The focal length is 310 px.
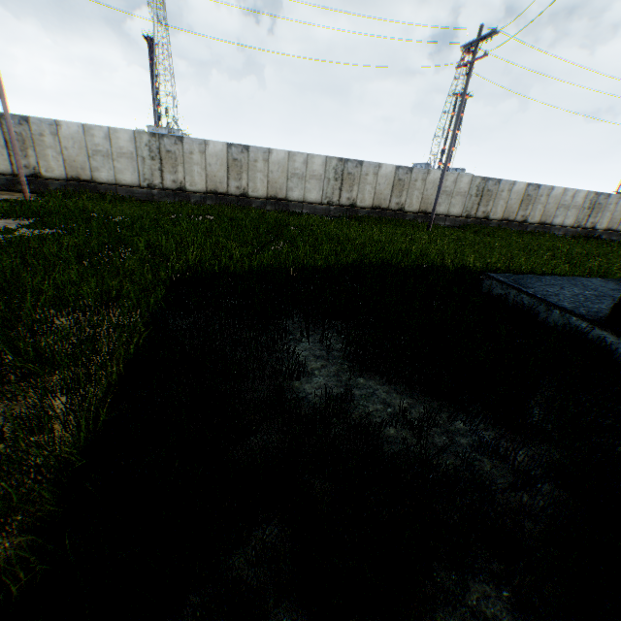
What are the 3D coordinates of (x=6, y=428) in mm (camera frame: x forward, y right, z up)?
(3250, -3184, -1234)

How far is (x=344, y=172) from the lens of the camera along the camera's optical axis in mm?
20328

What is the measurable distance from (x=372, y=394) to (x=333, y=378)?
0.61 m

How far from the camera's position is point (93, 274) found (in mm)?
6402

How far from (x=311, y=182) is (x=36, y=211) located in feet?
46.5

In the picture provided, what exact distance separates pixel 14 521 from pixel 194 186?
63.4 feet

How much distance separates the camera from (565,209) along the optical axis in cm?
2533

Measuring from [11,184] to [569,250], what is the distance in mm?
29979

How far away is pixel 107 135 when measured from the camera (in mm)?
16812

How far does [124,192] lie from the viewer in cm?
1808

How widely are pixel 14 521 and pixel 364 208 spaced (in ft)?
72.1

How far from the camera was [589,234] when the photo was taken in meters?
26.9

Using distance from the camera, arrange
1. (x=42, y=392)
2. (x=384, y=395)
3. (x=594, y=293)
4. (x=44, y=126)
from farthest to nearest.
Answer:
(x=44, y=126)
(x=594, y=293)
(x=384, y=395)
(x=42, y=392)

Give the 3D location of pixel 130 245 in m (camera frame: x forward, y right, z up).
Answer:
(9.40, -5.45, 1.95)

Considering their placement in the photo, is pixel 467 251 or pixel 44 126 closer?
pixel 467 251

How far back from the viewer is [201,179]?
18.7 metres

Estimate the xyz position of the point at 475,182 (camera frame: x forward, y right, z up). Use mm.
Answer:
(22656, 12072, 9310)

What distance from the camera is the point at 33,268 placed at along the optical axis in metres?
6.77

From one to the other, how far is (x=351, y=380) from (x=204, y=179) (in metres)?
18.1

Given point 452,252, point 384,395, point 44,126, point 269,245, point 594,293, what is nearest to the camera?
point 384,395

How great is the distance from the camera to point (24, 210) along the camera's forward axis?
11242 millimetres

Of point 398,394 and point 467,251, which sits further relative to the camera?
point 467,251
